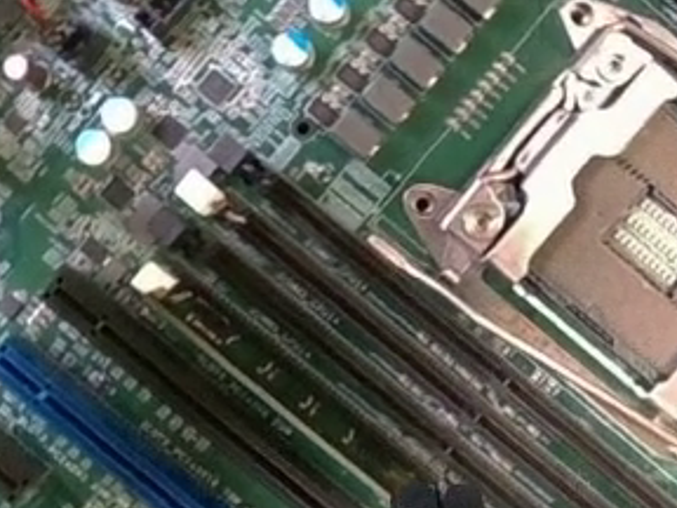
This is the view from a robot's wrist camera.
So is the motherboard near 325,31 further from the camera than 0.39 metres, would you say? no
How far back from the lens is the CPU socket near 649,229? 0.210 metres
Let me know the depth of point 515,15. 0.210 metres
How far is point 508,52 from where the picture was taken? 0.210 metres
